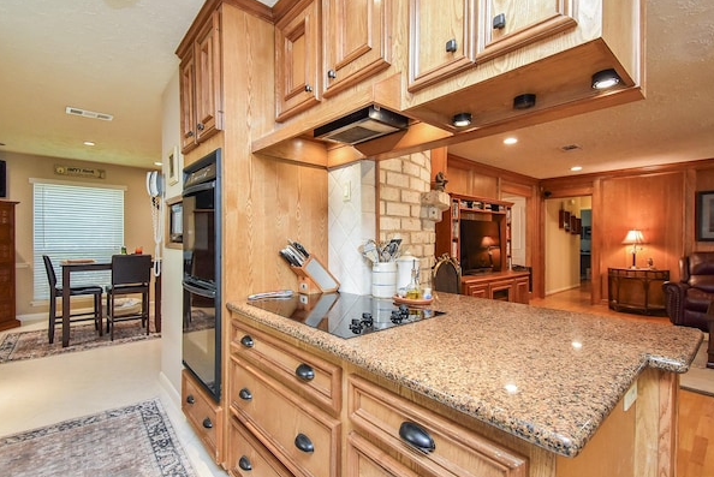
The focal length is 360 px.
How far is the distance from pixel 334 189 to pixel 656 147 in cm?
494

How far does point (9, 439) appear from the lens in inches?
85.0

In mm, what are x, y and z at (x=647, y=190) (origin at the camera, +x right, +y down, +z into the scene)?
(4952, -820, 5995)

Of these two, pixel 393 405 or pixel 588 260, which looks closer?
pixel 393 405

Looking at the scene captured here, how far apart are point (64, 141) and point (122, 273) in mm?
1835

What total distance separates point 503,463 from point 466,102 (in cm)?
100

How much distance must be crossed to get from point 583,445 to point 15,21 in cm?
309

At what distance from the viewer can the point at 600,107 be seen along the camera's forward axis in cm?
107

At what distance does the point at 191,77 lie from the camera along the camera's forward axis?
2.20m

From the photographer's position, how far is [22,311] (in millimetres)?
5280

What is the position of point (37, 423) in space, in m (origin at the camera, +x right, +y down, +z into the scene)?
(-2.10, 1.22, 2.35)

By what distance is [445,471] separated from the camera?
29.2 inches

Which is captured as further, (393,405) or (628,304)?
(628,304)

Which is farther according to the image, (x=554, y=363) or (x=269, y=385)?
(x=269, y=385)

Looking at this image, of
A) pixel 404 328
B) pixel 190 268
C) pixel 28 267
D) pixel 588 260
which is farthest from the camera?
pixel 588 260

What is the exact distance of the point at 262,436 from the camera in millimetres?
1424

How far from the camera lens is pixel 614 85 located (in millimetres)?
957

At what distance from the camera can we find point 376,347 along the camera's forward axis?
1001 millimetres

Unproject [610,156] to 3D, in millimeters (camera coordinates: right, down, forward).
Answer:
(3713, -1198, 5170)

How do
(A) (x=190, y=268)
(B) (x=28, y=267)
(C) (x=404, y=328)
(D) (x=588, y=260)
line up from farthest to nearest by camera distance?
(D) (x=588, y=260) > (B) (x=28, y=267) > (A) (x=190, y=268) > (C) (x=404, y=328)

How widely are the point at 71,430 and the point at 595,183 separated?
7860 mm

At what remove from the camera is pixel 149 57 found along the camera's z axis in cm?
242

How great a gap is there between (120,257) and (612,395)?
4.93 meters
